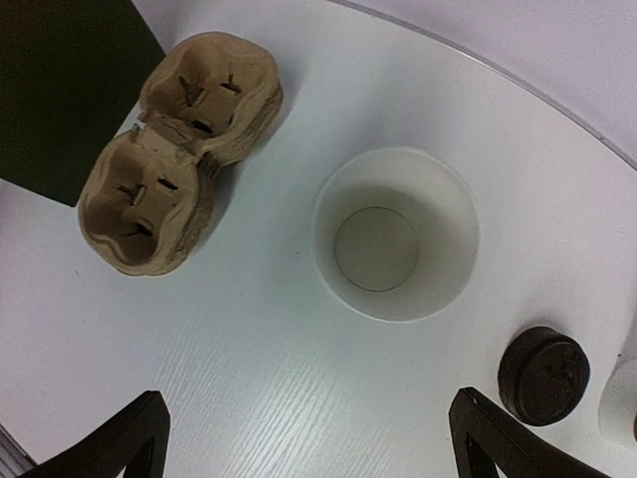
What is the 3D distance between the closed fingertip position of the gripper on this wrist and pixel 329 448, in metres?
0.230

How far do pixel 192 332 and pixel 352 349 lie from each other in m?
0.148

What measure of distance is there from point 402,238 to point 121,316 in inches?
10.88

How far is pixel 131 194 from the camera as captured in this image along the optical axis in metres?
0.280

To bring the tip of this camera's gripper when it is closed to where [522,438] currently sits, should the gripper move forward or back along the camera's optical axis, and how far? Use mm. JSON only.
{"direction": "back", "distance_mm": 33}

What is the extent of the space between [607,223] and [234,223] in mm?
419

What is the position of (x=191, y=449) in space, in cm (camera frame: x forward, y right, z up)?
(27.9, -11.8, -20.6)

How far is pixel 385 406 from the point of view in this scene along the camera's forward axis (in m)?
0.280

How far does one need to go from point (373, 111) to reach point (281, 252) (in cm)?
17.0

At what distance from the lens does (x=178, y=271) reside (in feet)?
1.016

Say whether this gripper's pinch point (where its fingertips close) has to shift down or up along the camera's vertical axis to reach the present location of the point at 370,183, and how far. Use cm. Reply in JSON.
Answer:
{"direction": "up", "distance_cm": 8.5}

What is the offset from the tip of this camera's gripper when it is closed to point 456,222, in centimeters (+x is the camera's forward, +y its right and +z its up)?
(8.5, 8.1, 6.2)

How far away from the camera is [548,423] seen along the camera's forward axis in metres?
0.232

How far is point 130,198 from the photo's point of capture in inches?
11.04

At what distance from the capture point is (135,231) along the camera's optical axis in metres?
0.272

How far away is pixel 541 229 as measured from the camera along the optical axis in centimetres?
29.9

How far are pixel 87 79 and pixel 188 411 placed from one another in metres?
0.337

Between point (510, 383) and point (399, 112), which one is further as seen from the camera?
point (399, 112)

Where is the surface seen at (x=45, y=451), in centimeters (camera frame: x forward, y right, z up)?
(28.0, -33.3, -26.5)

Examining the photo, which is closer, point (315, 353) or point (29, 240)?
point (315, 353)

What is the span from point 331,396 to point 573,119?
1.406ft

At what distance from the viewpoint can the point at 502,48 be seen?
0.322 meters

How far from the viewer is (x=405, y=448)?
0.890 feet

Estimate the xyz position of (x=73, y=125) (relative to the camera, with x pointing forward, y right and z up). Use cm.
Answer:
(27.3, -23.9, 11.4)

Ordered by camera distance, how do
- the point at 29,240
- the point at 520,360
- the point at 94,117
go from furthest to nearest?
the point at 29,240
the point at 94,117
the point at 520,360

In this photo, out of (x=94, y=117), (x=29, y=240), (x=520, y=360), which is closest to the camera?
(x=520, y=360)
